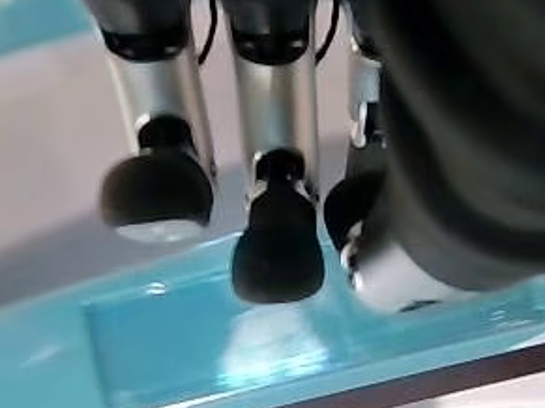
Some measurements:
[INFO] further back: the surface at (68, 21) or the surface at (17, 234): The surface at (68, 21)
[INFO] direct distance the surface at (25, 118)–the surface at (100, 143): 4.6 centimeters
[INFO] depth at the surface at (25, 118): 31.4 centimeters
